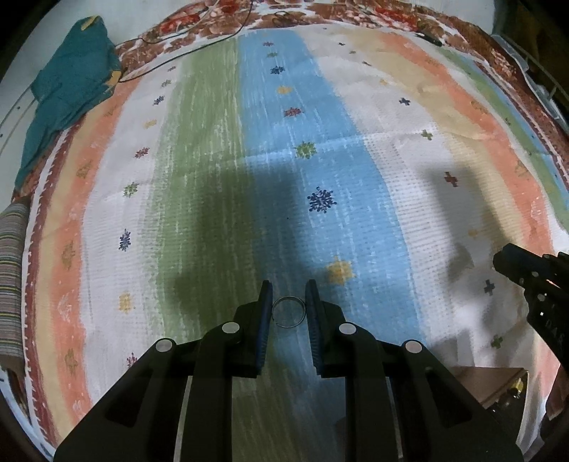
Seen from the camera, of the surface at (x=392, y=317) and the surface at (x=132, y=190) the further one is the surface at (x=132, y=190).
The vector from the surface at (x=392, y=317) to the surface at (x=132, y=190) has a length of 0.275m.
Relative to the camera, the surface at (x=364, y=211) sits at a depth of 0.170m.
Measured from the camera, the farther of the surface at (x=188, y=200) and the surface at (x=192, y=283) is the surface at (x=188, y=200).
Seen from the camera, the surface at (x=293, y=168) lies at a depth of 0.188m.
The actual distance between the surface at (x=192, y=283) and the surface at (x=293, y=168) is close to 0.129m.
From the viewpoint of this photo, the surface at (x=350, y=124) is 0.202m away.
